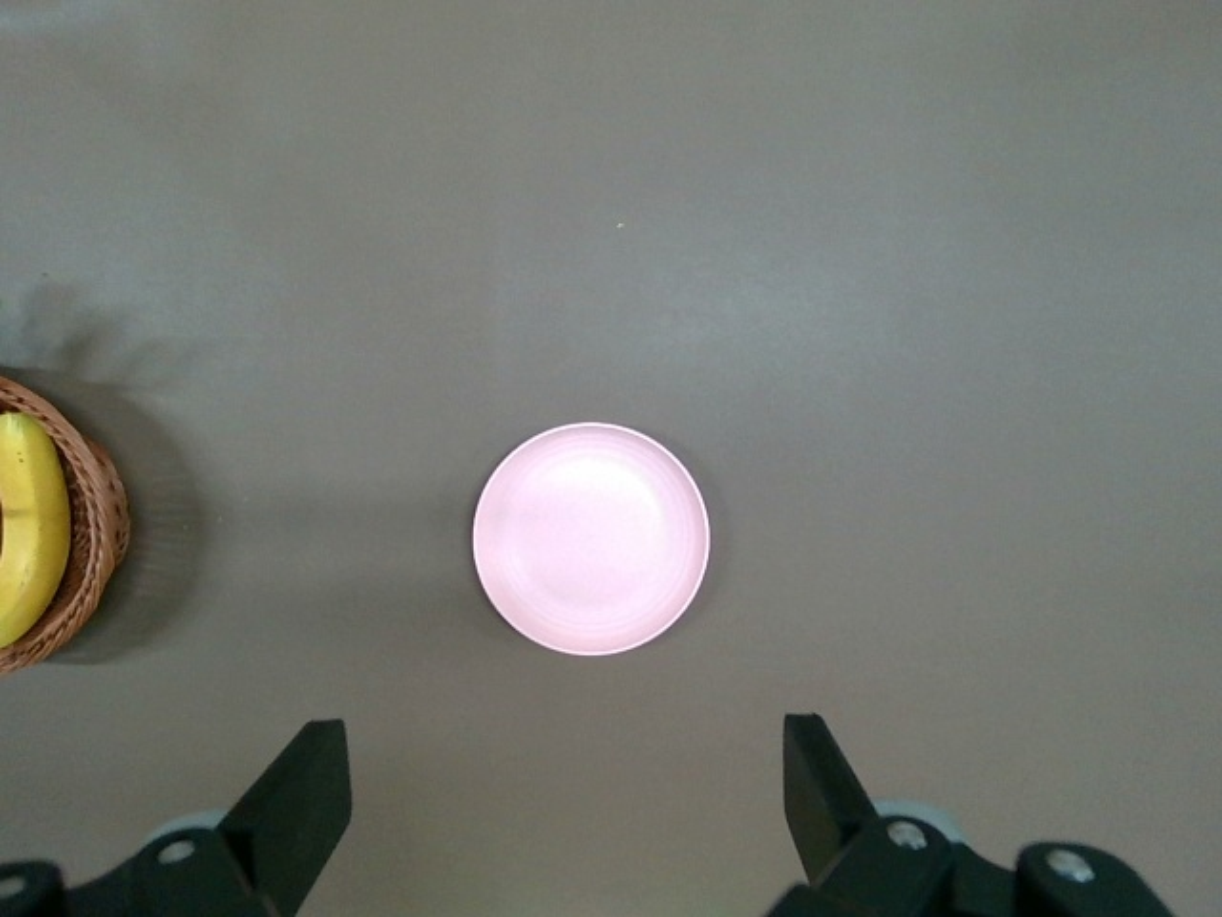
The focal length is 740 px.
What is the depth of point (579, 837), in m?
0.67
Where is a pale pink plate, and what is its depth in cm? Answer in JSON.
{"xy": [589, 537], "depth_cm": 63.5}
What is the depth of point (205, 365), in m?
0.62
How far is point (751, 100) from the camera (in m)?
0.61
